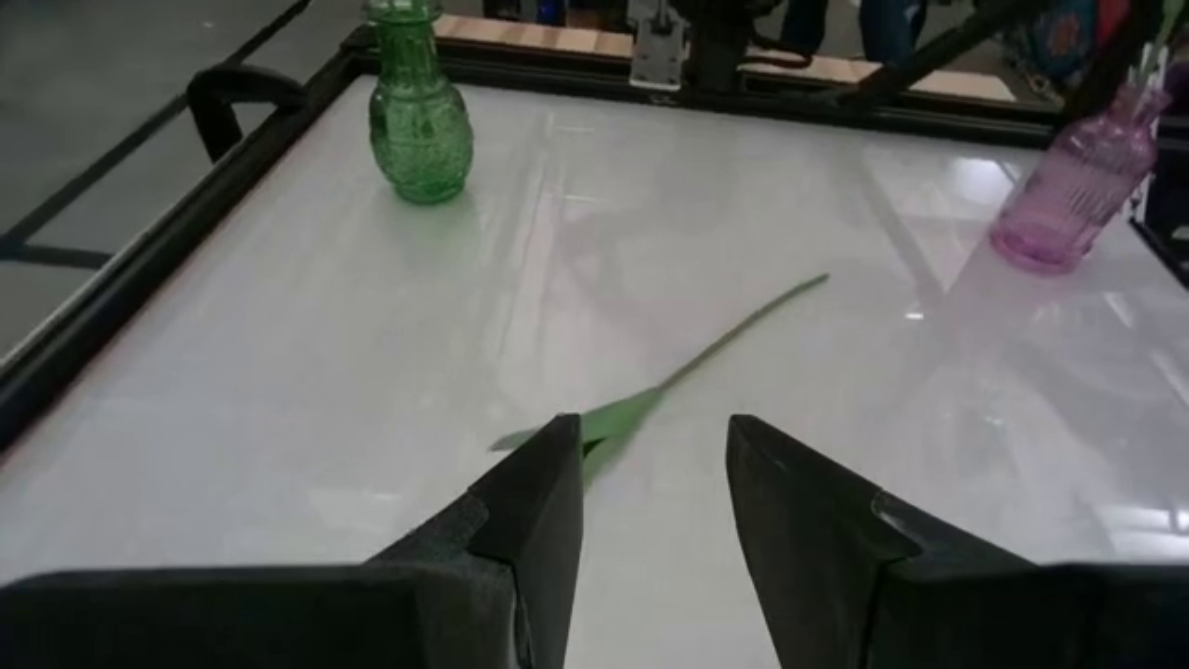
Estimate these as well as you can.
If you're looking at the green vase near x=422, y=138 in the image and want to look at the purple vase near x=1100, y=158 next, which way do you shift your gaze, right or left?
right

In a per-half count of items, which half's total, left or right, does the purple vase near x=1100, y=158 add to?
right

